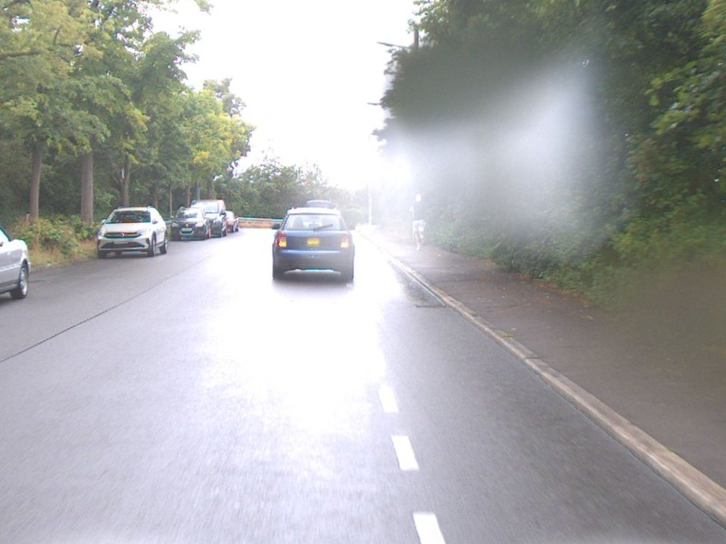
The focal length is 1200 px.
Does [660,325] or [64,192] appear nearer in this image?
[660,325]

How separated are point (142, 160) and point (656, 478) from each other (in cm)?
4639

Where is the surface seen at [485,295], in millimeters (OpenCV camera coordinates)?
(2050, 367, 20179)

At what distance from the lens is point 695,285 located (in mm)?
13154

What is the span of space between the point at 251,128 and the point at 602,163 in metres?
57.7

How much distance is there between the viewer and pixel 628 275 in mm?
15940

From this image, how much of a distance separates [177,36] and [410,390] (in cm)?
3174

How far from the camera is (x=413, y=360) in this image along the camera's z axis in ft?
40.7

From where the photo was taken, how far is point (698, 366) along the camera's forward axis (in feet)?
36.2

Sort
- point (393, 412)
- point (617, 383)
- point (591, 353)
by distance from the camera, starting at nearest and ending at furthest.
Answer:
point (393, 412) → point (617, 383) → point (591, 353)

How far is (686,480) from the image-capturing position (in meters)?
6.85

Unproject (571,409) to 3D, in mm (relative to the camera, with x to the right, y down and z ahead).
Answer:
(1625, 1015, 9442)

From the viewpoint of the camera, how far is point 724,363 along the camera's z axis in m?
11.2

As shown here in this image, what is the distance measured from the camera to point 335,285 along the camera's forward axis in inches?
937

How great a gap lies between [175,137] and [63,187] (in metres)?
5.85

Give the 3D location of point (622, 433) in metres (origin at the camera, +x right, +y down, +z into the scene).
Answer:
(1.76, 1.04, 8.24)

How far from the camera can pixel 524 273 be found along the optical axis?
25.1m

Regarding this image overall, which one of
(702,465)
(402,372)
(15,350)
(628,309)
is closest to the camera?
(702,465)

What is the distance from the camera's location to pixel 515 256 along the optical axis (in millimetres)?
25767

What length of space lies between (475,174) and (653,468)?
18.7 metres

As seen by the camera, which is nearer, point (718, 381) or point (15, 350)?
point (718, 381)

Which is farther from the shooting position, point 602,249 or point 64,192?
point 64,192

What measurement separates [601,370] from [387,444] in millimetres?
3623
